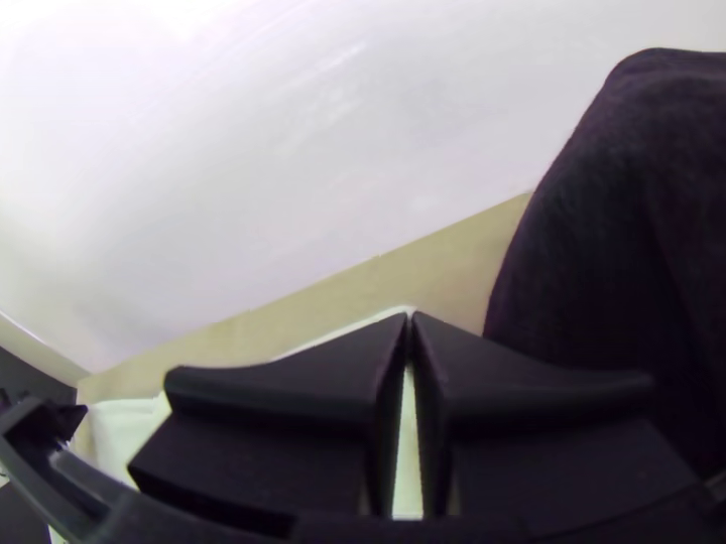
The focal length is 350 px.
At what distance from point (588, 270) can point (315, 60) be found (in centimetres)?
28.8

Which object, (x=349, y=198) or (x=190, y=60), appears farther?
(x=349, y=198)

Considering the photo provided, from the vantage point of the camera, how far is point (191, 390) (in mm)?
41

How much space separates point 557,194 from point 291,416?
0.230 ft

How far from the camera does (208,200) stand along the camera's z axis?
0.375 metres

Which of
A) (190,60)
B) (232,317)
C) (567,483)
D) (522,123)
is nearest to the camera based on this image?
(567,483)

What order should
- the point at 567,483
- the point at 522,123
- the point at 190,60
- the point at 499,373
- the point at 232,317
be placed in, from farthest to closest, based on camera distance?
1. the point at 232,317
2. the point at 522,123
3. the point at 190,60
4. the point at 499,373
5. the point at 567,483

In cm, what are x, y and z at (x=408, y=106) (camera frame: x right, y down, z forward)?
(4.1, -16.0, 30.5)

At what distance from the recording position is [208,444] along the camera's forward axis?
0.039 m

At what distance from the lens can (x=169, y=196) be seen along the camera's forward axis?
14.27 inches

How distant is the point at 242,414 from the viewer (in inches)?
1.60

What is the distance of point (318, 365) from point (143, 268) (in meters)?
0.521

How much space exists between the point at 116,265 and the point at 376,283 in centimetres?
43.4

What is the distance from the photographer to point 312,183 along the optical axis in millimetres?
371

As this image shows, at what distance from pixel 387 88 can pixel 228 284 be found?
1.185ft

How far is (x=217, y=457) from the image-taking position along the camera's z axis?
0.120 feet

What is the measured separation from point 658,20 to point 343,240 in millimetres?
490

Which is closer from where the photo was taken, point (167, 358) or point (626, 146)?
point (626, 146)

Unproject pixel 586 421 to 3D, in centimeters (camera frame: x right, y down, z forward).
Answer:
(2.9, 2.1, 3.7)

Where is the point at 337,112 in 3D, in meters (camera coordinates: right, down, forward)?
(-0.028, -0.151, 0.306)

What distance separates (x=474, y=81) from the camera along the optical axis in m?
0.284

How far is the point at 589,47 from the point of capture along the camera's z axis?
0.247m

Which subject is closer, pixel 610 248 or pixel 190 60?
pixel 610 248
